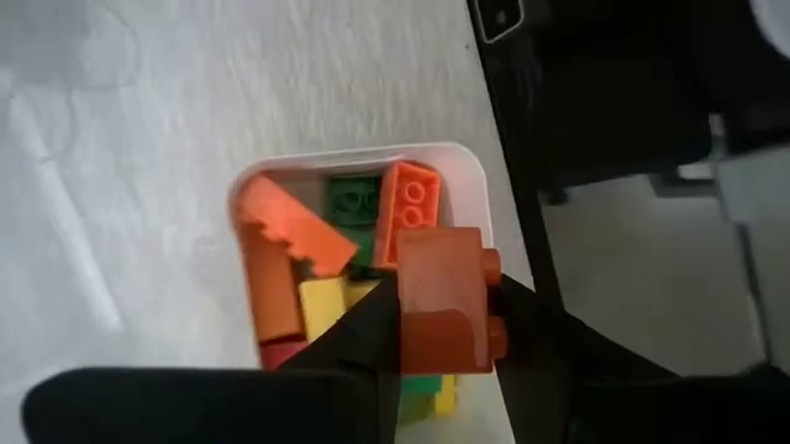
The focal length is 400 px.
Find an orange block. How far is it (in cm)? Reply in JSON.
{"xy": [412, 183], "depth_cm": 24.6}
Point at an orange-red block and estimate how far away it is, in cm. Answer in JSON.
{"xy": [453, 339], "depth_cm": 8.5}
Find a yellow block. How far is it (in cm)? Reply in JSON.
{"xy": [322, 291], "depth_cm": 22.2}
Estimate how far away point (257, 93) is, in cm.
26.4
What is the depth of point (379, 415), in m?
0.067
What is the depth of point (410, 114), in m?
0.301
